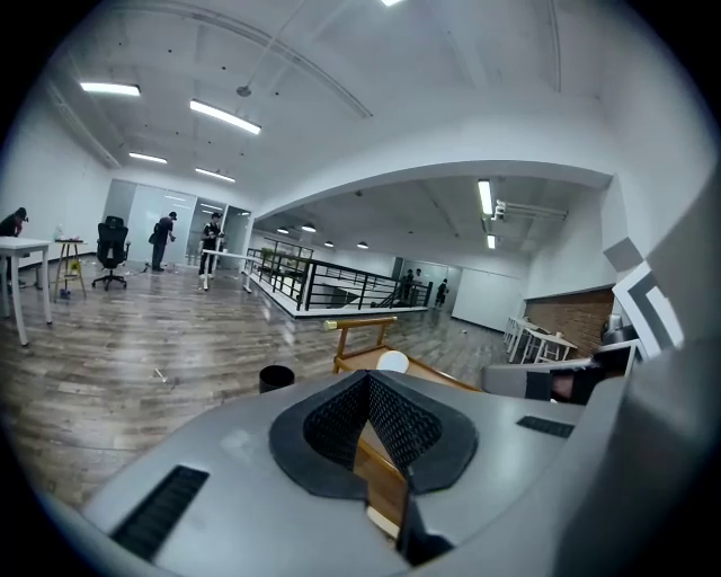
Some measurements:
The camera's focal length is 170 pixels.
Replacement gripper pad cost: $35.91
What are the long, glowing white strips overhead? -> Ceiling lights
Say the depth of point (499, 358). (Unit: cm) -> 266 cm
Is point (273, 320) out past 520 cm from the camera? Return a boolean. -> False
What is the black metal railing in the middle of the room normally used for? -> It keeps people from falling over the edge of an opening.
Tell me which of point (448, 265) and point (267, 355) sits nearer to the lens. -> Point (267, 355)
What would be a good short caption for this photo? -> Gripper's view of a bright, open loft room
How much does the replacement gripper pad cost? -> $35.91
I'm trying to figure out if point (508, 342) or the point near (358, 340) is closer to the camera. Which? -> The point near (358, 340)
